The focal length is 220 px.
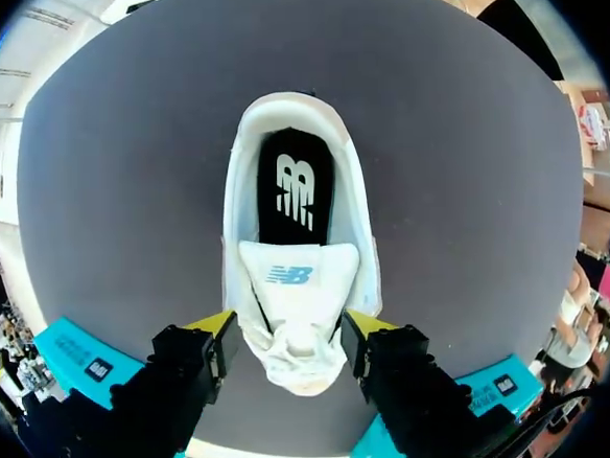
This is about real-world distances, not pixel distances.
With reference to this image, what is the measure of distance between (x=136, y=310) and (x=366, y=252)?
1.076ft

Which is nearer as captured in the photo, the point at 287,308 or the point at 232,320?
the point at 232,320

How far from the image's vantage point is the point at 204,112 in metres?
0.192

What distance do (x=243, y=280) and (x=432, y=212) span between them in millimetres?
202

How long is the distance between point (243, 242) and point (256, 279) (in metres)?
0.024

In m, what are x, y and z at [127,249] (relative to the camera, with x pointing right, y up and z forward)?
(-0.234, -0.028, 0.224)

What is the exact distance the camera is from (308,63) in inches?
7.16

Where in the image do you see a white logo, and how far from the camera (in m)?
(295, 185), 0.165 m

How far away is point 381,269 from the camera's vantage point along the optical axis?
225 millimetres

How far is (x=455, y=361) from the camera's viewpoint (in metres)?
0.259

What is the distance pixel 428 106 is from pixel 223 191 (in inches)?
9.54

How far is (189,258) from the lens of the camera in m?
0.224

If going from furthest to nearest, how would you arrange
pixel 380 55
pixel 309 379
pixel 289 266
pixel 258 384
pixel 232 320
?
pixel 258 384 > pixel 380 55 > pixel 309 379 > pixel 289 266 > pixel 232 320

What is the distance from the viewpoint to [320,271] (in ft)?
0.415

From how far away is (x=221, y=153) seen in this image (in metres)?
0.202

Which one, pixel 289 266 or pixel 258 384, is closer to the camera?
pixel 289 266

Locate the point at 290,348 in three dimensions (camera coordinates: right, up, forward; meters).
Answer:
(-0.009, -0.086, 0.142)

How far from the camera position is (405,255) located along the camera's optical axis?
0.222 metres
